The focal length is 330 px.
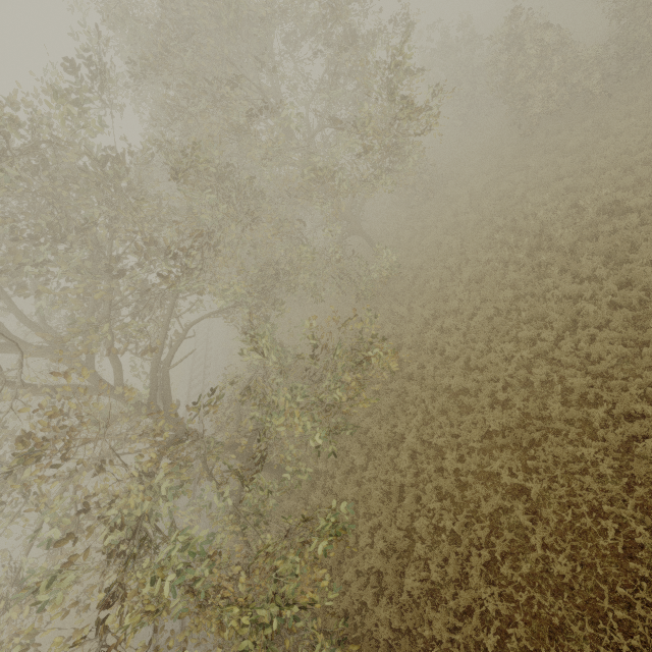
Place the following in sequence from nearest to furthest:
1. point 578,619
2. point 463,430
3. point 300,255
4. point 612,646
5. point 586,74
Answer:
point 612,646
point 578,619
point 463,430
point 300,255
point 586,74

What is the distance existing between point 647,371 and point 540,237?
6331mm

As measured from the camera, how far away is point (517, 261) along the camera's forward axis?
1387 centimetres

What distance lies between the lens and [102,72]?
7148 mm

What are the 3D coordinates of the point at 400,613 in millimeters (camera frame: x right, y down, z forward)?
(2139, 8221, 9312)

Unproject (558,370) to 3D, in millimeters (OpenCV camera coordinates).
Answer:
(7548, 1437, 10570)

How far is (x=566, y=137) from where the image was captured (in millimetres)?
16062

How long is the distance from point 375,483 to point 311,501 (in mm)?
2635

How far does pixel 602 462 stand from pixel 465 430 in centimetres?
362

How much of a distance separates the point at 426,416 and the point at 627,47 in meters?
18.8

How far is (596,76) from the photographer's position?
1542 cm

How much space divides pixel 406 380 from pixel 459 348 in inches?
97.4

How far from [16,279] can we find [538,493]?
49.9 ft

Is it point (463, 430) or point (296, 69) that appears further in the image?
point (296, 69)

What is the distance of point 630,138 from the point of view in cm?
1398

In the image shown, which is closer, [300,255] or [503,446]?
[503,446]

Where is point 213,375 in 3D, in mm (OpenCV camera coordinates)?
(-8136, 3571, 23562)

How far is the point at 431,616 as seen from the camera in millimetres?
8625

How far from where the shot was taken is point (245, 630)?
5.96 m

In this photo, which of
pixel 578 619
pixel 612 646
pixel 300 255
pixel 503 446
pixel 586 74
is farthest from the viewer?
pixel 586 74

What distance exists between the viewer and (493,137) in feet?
67.8

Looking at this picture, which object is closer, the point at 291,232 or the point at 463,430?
the point at 463,430

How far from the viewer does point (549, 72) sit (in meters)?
15.4
